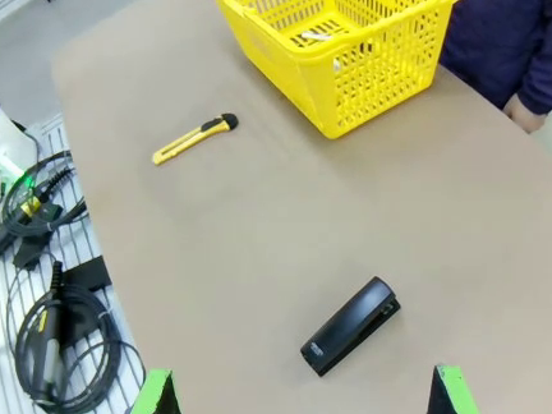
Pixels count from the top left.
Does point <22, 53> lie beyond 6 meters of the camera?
No
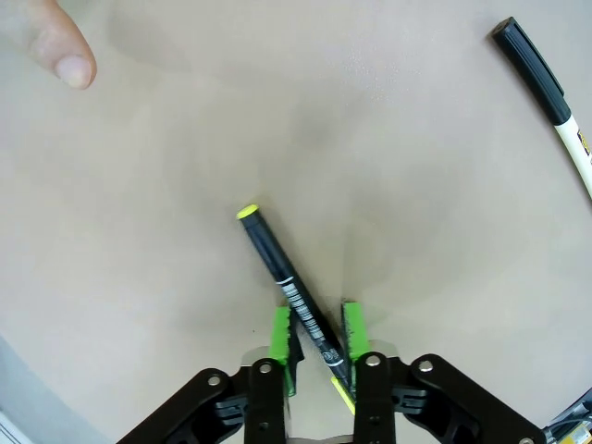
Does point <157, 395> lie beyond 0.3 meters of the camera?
No
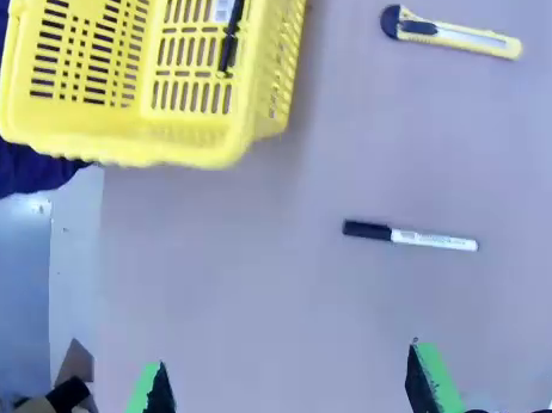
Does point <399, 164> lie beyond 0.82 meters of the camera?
No
